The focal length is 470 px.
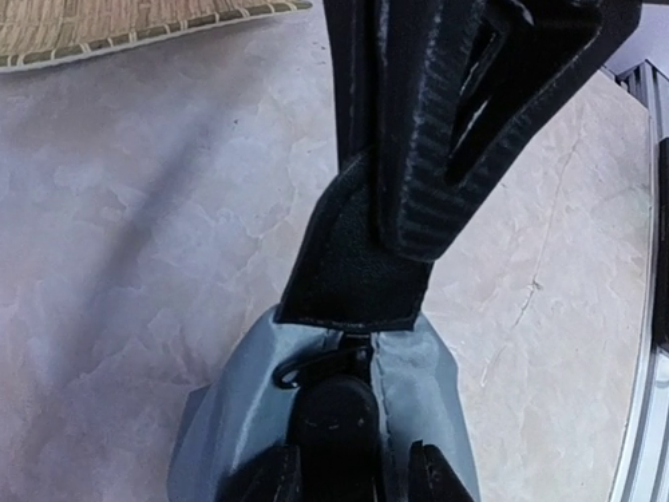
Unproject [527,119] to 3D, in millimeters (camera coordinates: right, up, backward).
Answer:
(37, 25, -83)

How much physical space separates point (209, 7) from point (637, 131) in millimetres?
350

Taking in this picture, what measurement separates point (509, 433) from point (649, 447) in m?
0.117

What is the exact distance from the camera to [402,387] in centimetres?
9.9

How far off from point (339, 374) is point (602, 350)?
22.5 centimetres

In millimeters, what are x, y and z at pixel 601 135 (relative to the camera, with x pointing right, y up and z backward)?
(207, 88, -320)

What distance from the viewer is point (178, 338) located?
19.1cm

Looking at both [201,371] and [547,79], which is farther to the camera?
[201,371]

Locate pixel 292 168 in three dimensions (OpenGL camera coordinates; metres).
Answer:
(-0.021, 0.041, -0.234)

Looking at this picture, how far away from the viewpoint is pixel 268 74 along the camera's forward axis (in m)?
0.250

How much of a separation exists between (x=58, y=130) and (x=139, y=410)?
5.55 inches

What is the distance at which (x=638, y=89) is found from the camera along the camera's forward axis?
15.30 inches

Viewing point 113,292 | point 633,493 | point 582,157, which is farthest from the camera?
point 582,157

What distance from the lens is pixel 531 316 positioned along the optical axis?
0.243 m

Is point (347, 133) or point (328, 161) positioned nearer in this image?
point (347, 133)

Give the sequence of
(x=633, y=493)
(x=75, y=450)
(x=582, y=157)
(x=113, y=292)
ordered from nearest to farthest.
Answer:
(x=75, y=450) < (x=113, y=292) < (x=633, y=493) < (x=582, y=157)

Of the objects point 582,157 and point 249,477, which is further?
point 582,157

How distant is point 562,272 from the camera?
25.9cm

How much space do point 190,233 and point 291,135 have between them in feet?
0.244

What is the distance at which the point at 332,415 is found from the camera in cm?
9.4

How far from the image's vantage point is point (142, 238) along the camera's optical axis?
0.200 meters

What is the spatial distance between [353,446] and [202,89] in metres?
0.204

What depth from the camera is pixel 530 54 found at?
0.275ft
